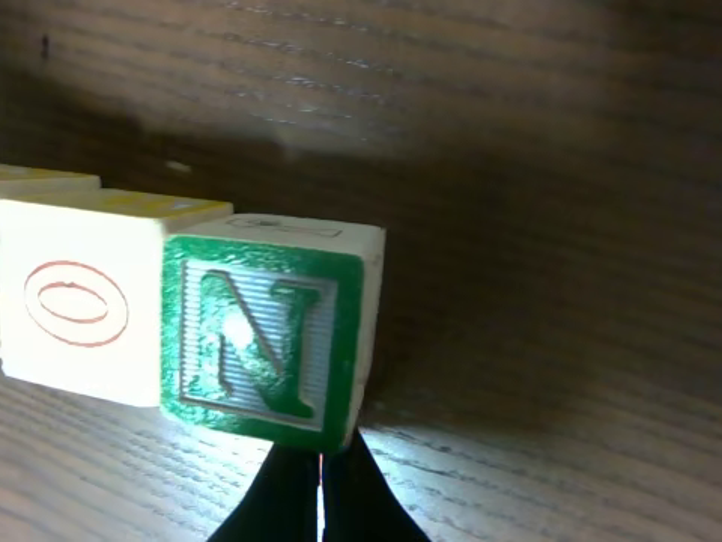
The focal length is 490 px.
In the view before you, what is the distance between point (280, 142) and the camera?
9.2 centimetres

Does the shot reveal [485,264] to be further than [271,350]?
Yes

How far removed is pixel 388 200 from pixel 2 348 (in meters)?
0.071

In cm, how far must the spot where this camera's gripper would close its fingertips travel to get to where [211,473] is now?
3.1

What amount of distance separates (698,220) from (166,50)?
10.0cm

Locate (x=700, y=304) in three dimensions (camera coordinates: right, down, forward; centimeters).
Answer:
(5.7, 0.6, 8.8)

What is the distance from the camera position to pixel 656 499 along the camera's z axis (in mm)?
96

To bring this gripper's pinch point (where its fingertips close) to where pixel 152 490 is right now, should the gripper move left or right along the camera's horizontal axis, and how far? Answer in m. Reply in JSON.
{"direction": "left", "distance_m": 0.040}

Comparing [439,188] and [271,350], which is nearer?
[271,350]

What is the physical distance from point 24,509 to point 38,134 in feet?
0.320

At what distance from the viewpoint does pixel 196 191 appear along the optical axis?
96mm

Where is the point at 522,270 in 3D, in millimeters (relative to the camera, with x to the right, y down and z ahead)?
(29, 0, 91)

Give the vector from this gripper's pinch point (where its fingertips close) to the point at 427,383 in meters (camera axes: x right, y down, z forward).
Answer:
(0.023, -0.012, 0.003)

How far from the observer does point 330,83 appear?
0.089 meters

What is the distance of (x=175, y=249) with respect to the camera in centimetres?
6.7

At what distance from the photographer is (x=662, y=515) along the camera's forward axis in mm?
97

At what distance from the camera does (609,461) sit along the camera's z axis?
0.096 metres

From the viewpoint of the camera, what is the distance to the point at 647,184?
86mm

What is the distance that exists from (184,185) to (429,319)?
56 mm

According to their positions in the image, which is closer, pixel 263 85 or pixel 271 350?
pixel 271 350

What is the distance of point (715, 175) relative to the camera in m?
0.084

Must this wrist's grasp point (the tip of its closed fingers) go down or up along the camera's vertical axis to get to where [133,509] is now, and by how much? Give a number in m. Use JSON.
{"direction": "down", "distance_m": 0.024}

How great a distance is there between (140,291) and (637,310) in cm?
8.3

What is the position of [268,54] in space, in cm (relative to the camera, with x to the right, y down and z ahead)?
(-1.7, -4.0, 8.9)
